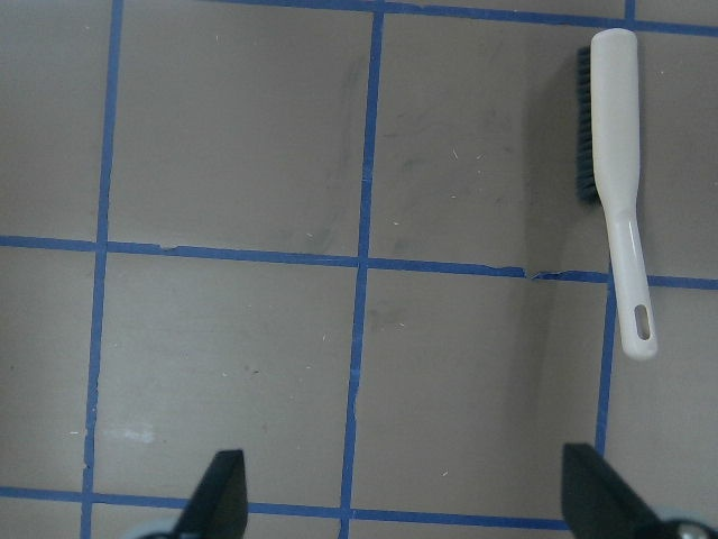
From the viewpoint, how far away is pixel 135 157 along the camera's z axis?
48.2 centimetres

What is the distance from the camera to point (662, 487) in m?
0.499

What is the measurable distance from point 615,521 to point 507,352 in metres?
0.387

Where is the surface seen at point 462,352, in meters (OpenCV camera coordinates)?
(0.097, 0.076, 0.492)

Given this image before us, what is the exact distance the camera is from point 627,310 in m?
0.409

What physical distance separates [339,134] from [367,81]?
55 mm

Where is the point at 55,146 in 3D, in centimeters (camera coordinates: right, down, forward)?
(-28.2, -11.6, 48.1)

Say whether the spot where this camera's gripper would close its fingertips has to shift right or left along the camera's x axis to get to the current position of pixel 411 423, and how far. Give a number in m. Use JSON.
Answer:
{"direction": "right", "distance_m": 0.036}

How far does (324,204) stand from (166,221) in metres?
0.148

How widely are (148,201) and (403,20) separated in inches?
11.37

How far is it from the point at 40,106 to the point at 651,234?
0.581 metres

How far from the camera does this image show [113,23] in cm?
47.7

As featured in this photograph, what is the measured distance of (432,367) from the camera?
1.615 ft

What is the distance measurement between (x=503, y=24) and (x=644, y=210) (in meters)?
0.218

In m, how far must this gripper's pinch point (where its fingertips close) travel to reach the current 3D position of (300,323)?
0.337

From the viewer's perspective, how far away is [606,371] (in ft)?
1.621

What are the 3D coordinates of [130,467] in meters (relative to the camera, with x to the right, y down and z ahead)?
(-0.218, 0.186, 0.493)

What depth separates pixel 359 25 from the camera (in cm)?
48.0

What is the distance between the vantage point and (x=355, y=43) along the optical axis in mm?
480

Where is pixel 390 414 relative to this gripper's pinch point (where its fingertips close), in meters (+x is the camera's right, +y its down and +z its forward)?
(0.017, 0.078, 0.333)

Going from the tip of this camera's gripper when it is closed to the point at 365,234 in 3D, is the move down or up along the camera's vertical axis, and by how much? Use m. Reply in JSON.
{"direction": "up", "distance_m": 0.093}

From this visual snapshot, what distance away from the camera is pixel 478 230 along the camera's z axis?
0.488 metres
